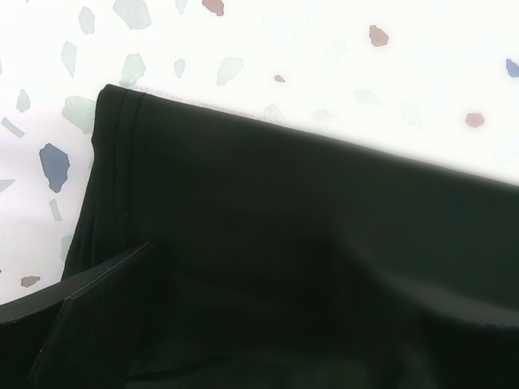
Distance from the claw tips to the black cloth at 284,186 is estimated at 3.6 cm.
